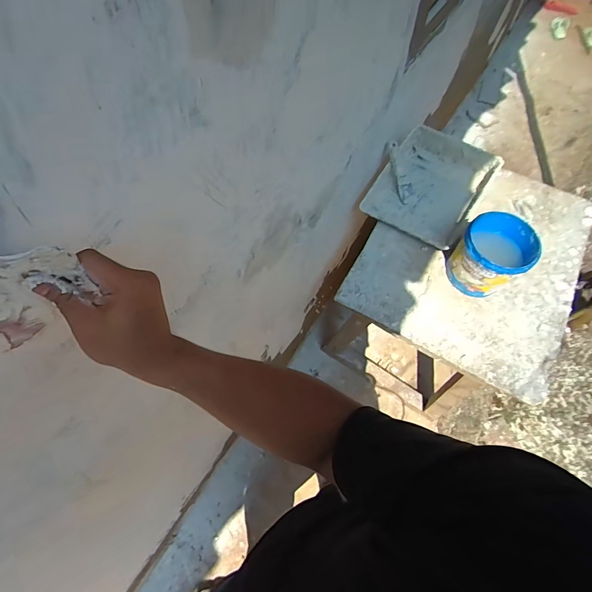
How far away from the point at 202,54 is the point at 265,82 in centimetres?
11.9

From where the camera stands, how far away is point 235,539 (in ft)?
3.796

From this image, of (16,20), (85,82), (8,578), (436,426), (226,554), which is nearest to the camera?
(16,20)

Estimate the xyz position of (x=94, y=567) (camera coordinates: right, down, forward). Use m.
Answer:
(-0.474, 0.640, 0.845)

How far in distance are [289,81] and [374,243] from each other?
60.2cm

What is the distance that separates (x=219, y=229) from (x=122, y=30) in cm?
27.4

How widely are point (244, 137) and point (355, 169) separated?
0.547 metres

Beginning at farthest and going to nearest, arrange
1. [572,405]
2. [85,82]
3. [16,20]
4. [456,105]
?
[456,105] > [572,405] > [85,82] > [16,20]

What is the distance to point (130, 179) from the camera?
336 millimetres

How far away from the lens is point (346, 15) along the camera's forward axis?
20.33 inches

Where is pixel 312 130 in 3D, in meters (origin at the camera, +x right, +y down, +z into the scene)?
(0.028, -0.284, 0.615)

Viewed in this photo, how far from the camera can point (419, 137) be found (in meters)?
1.132

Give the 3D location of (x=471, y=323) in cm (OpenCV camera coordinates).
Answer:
(45.2, 7.0, 92.2)

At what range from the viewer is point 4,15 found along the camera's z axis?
0.202m

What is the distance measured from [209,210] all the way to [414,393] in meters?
1.105

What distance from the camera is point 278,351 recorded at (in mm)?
1156

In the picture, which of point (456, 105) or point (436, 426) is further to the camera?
point (456, 105)

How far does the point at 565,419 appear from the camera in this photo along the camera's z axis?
1.448m

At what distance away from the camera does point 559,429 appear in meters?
1.428

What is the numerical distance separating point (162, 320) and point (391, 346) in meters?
1.241

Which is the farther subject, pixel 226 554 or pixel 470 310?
pixel 226 554

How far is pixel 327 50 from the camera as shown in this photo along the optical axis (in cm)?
51.2

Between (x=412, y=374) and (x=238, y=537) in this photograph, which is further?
(x=412, y=374)
